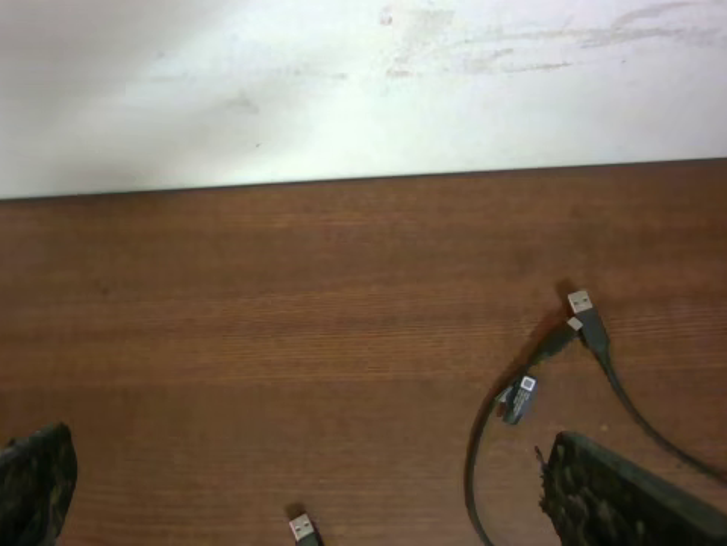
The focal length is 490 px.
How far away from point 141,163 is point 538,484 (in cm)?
33.8

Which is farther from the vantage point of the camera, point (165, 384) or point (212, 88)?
point (165, 384)

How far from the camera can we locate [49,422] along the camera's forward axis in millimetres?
324

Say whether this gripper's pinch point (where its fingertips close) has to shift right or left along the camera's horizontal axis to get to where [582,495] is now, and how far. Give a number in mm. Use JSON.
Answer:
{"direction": "right", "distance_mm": 46}

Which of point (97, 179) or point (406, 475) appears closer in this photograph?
point (406, 475)

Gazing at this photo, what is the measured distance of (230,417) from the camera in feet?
1.071

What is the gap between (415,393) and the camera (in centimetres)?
33.2

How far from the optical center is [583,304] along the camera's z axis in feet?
1.120

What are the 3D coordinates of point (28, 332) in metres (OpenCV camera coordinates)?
(-0.249, 0.044, 0.340)

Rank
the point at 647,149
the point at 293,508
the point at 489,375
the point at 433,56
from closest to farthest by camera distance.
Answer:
the point at 433,56, the point at 293,508, the point at 489,375, the point at 647,149

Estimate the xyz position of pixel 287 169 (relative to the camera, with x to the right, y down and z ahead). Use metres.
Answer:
(-0.056, -0.075, 0.354)

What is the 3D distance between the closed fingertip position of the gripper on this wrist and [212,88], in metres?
0.230

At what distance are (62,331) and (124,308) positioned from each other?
0.161ft

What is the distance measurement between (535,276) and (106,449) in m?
0.318

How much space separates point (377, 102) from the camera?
0.943 ft

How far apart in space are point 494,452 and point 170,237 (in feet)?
0.894

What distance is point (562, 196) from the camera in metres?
0.371

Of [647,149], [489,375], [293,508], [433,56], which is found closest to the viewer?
[433,56]

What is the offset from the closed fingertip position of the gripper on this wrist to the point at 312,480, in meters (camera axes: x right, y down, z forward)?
(-0.024, 0.099, 0.223)

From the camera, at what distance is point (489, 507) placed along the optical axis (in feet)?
1.031

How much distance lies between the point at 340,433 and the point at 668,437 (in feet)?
0.678

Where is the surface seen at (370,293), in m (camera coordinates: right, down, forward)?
(0.004, 0.014, 0.350)

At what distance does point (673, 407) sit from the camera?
332 mm

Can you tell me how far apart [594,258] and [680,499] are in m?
0.313

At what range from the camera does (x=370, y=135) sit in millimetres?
321

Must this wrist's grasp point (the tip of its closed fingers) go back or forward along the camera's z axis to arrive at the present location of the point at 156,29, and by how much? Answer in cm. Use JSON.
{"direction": "forward", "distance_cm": 12.7}

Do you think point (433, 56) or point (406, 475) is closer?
point (433, 56)
